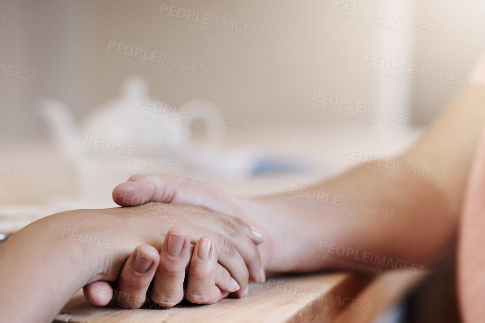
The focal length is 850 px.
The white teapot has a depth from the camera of 42 inches.
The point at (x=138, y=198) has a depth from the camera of 20 inches.
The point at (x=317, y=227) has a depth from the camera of 22 inches.
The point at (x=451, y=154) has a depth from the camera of 24 inches.
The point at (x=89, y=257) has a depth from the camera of 17 inches.
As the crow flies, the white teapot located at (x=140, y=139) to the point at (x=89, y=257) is 25 inches.
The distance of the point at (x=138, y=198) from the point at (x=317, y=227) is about 5 inches.
